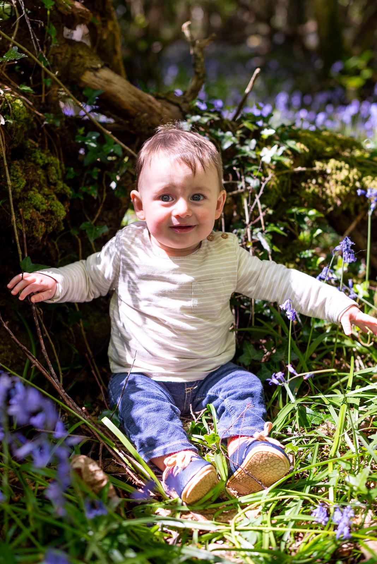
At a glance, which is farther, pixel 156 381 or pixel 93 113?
pixel 93 113

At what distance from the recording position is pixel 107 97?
2953mm

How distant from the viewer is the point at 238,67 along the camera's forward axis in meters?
11.8

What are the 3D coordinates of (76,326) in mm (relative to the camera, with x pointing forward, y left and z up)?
(2781, 695, -279)

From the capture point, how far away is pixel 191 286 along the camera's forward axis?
2326 millimetres

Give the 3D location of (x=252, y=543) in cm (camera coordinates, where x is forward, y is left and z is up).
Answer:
(160, -23, -93)

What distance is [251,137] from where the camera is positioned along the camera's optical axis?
3.20m

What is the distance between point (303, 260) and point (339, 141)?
1.10 meters

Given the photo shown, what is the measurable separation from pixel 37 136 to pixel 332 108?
247 inches

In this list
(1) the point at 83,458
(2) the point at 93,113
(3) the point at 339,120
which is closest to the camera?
(1) the point at 83,458

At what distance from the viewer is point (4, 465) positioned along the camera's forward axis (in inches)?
66.4

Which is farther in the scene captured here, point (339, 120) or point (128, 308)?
point (339, 120)

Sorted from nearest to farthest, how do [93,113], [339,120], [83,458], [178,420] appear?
[83,458] → [178,420] → [93,113] → [339,120]

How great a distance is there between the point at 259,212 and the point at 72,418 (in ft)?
5.66

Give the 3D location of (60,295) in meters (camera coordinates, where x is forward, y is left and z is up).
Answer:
(2.26, 0.65, -0.07)

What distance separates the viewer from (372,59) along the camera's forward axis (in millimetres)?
9977

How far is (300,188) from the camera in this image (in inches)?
126

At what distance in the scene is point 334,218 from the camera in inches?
133

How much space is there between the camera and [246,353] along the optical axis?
2.61 m

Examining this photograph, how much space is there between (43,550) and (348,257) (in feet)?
6.03

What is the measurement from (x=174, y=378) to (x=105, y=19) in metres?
2.59

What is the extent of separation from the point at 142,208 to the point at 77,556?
161 cm

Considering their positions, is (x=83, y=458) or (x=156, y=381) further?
(x=156, y=381)
